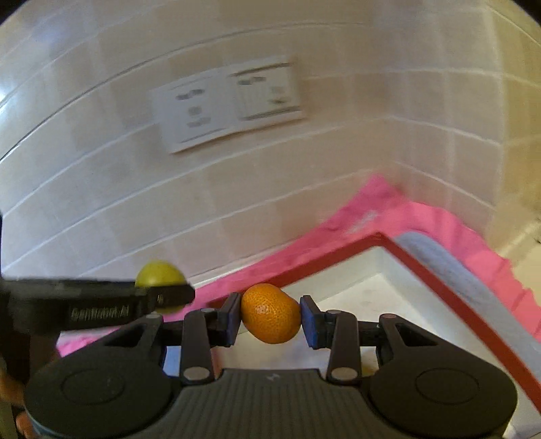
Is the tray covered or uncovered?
Uncovered

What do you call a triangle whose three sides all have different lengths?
It is called a scalene triangle.

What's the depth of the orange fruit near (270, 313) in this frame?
Approx. 11.8 cm

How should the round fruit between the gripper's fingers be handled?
Hold it firmly enough that it doesn't roll away, but gently enough not to bruise it.

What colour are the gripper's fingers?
Black

